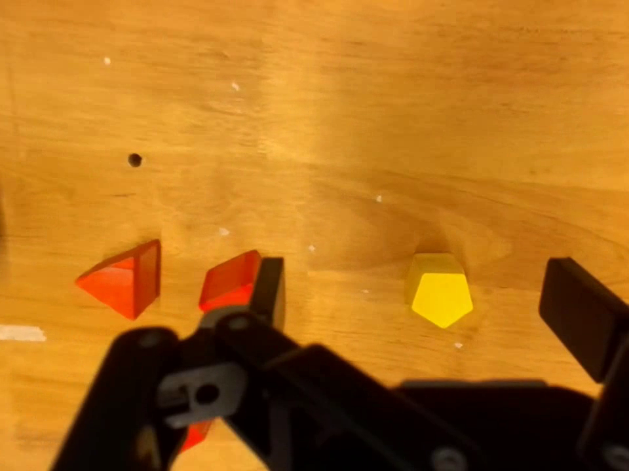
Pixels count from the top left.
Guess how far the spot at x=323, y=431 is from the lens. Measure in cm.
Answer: 8.4
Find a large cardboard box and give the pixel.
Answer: No large cardboard box in this image
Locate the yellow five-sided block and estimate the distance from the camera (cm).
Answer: x=441, y=292, 30.4 centimetres
